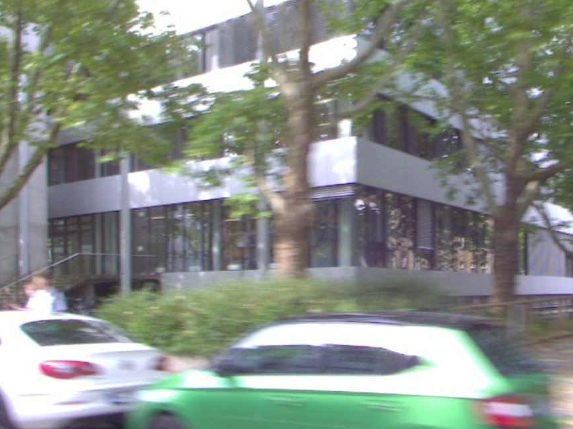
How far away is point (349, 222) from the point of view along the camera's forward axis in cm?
2635

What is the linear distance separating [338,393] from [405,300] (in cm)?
564

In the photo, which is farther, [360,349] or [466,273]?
[466,273]

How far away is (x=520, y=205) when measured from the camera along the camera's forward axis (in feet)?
60.3

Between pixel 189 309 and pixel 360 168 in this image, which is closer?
pixel 189 309

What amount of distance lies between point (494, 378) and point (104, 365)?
14.6 feet

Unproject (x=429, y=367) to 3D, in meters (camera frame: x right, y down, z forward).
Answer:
(0.96, 0.98, 4.21)

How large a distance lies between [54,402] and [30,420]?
0.33 m

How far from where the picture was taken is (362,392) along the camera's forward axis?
4.38 m

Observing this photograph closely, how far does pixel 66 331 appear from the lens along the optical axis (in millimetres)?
7428

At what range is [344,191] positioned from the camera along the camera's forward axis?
25547mm

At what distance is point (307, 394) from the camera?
4649 mm

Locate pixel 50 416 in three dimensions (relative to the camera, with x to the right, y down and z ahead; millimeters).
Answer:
(-2309, 1938, 6721)

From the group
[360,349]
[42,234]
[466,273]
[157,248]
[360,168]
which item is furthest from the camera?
[157,248]

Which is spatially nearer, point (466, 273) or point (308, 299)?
point (308, 299)

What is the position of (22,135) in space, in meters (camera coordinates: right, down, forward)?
(-5.99, -1.68, 16.51)

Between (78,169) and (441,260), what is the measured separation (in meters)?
20.2

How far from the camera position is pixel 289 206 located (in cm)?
1107

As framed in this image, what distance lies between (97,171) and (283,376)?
36.7 meters

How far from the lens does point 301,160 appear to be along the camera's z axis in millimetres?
10998

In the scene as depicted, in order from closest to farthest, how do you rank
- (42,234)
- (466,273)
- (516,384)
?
(516,384) → (466,273) → (42,234)

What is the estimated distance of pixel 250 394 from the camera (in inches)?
197

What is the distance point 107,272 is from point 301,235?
27327 mm
